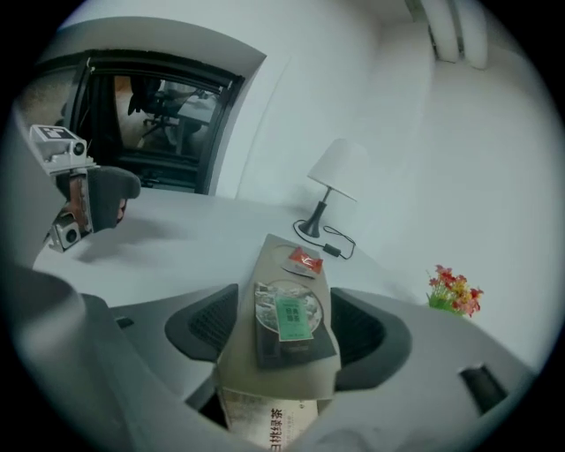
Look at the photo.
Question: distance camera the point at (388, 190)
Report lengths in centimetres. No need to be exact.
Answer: About 54 centimetres.

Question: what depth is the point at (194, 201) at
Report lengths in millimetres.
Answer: About 414 millimetres.

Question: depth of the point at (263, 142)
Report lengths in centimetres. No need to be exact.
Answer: About 54 centimetres.

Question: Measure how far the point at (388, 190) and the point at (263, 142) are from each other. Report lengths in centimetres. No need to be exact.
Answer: About 64 centimetres.

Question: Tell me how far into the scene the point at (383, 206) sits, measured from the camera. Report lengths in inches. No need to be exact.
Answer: About 22 inches.

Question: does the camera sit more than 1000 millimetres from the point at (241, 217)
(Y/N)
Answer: N.

